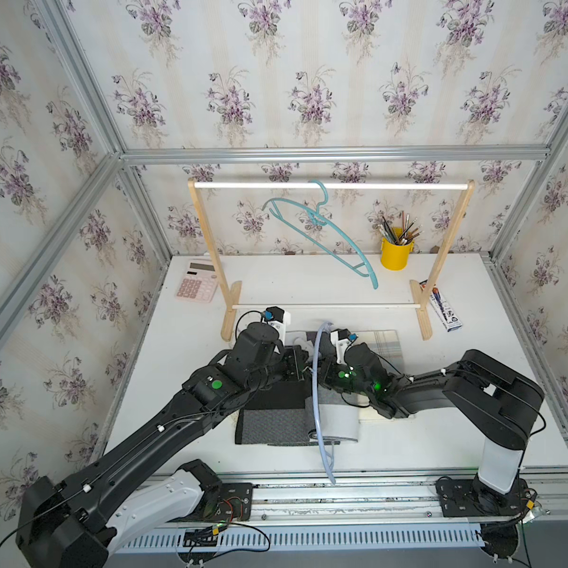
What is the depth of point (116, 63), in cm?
81.0
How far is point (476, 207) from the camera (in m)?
1.14
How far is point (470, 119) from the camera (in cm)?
92.9
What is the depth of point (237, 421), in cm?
84.2
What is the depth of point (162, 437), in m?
0.47
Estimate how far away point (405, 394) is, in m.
0.64
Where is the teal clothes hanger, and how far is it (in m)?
(356, 269), 0.819 m
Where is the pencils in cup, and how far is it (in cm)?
(408, 231), 114.1 cm
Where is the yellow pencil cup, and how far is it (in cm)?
(394, 257), 116.7 cm
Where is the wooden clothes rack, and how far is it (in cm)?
(420, 296), 110.4 cm
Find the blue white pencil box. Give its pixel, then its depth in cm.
(450, 320), 104.5 cm
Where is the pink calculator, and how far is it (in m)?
(198, 281), 1.129 m
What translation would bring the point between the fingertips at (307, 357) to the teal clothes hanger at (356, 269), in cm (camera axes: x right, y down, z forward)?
11.3, -19.7, 5.5
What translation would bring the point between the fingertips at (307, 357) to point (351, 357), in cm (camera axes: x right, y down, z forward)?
9.4, -0.9, -4.3
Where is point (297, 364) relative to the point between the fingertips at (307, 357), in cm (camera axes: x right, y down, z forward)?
-1.6, -0.9, -10.8
